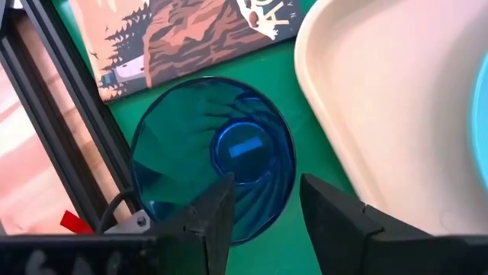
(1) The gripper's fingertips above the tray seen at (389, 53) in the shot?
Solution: No
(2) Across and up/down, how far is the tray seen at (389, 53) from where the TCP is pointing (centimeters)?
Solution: Right: 12cm, up: 5cm
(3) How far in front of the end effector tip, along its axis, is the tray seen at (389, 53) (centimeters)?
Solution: 14cm
